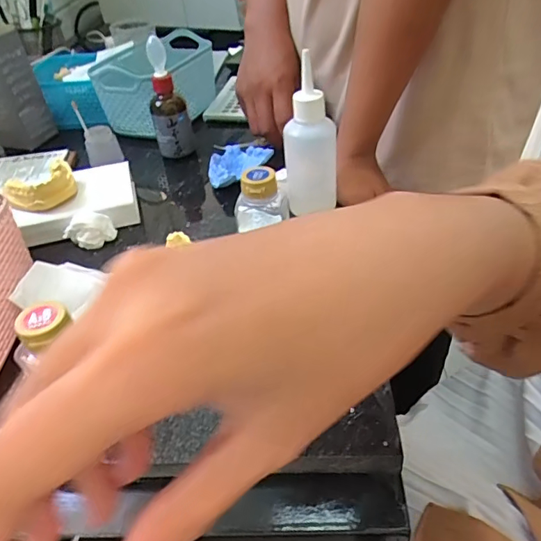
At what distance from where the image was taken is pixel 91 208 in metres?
0.484

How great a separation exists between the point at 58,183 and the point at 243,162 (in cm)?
19.8

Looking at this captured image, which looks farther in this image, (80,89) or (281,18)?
(80,89)

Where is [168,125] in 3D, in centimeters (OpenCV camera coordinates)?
(-12.3, -17.5, 58.3)

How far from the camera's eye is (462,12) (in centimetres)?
35.9

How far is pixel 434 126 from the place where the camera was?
19.31 inches

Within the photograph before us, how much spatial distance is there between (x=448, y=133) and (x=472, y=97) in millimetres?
42

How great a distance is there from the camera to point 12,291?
1.194 feet

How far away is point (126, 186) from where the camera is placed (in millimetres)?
515

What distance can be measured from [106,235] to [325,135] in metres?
0.231

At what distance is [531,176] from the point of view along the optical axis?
22.1 centimetres

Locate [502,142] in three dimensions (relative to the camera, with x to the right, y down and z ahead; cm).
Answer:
(26.9, -14.8, 53.8)

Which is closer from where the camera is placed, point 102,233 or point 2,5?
point 102,233

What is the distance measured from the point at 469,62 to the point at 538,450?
0.423m

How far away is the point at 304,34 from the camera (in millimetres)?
721

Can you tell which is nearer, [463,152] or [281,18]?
[463,152]

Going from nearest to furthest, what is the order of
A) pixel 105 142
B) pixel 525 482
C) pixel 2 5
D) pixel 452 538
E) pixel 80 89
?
pixel 452 538 → pixel 525 482 → pixel 105 142 → pixel 80 89 → pixel 2 5

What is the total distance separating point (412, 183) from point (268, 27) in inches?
10.80

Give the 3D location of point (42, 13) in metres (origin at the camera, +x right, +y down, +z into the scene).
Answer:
(-0.469, -0.530, 1.014)

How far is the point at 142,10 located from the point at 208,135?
2.738 feet

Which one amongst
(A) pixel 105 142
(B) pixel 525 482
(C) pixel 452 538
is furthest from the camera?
(A) pixel 105 142

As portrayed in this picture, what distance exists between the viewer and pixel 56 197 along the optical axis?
0.482 metres

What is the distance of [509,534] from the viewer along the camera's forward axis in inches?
16.37
